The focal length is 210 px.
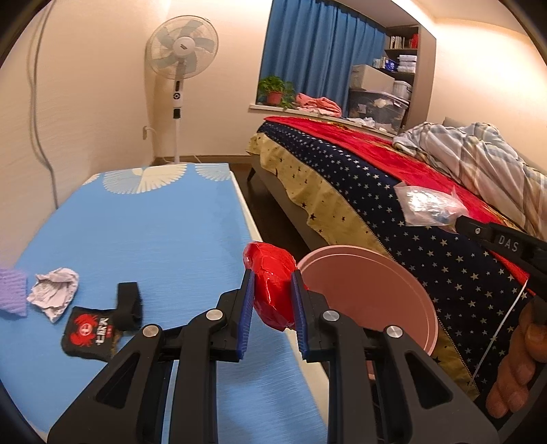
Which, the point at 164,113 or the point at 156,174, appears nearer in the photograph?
the point at 156,174

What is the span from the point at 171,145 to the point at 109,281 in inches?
58.00

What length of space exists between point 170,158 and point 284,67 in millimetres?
1564

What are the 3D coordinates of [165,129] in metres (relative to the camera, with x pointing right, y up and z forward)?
(-0.814, 0.701, 1.319)

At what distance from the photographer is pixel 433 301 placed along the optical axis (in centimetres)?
26.2

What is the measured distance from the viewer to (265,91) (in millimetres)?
1610

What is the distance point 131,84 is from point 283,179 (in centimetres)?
91.2

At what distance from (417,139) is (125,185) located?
1.207 meters

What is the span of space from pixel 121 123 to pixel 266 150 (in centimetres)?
71.1

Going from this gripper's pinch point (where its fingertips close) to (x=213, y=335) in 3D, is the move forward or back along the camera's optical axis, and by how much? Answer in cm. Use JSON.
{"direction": "back", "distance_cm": 6.2}

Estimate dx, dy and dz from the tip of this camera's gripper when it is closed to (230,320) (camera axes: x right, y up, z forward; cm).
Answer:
(-1.7, -0.4, -5.5)

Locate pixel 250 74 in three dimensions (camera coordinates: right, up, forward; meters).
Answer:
(-0.175, 1.129, 1.307)

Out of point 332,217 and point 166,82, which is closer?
point 332,217

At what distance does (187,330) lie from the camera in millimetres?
65

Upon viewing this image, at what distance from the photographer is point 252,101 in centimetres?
144.1

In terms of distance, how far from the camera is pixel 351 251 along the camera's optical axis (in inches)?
14.54

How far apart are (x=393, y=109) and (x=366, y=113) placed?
13.22 inches

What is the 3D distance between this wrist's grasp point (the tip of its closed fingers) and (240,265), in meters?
0.157

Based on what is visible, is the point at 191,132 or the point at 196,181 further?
the point at 191,132

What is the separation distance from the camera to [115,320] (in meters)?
0.151

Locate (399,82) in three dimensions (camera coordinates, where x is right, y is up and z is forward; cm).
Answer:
(156.8, 175.6, 184.0)

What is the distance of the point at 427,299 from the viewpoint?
10.62 inches

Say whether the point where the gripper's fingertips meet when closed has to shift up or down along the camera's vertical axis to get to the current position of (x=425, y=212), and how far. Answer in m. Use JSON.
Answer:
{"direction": "up", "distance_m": 0.044}

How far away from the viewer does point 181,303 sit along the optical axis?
0.714 ft

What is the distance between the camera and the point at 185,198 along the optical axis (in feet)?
1.397

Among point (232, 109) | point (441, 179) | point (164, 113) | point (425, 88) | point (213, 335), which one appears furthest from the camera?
point (425, 88)

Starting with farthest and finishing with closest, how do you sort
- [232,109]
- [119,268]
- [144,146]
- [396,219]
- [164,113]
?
1. [232,109]
2. [164,113]
3. [144,146]
4. [396,219]
5. [119,268]
